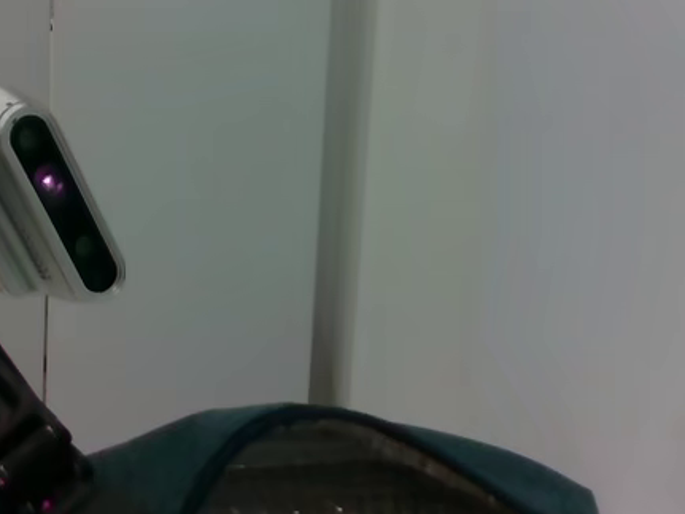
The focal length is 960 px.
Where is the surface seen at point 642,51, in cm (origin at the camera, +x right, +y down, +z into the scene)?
(19.3, -13.3, 63.3)

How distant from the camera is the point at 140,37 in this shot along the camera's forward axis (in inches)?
52.00

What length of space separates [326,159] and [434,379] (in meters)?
0.480

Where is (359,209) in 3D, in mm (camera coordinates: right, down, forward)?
(23, -63, 1279)

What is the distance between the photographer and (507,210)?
821mm

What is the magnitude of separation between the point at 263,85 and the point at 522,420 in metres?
0.718

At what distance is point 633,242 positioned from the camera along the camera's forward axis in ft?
2.118

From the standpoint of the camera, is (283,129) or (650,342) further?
(283,129)

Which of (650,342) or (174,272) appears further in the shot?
(174,272)

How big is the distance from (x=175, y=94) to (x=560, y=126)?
741 mm

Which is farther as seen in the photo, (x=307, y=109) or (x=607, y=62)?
(x=307, y=109)

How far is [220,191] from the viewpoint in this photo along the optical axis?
1.380 meters

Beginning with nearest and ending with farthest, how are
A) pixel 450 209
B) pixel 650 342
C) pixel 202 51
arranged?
pixel 650 342 < pixel 450 209 < pixel 202 51

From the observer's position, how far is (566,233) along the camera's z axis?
2.386 feet

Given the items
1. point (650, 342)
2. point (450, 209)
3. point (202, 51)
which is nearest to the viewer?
point (650, 342)

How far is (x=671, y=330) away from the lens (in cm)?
60.9

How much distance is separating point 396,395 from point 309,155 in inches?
16.12

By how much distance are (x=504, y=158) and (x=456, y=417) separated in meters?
0.267

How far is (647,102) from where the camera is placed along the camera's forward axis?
0.628 metres

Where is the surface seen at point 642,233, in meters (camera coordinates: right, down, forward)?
(0.193, -0.016, 0.636)

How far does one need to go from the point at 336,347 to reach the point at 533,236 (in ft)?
2.228

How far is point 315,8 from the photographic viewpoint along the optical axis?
1339 mm

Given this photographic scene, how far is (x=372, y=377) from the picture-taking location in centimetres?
123.2
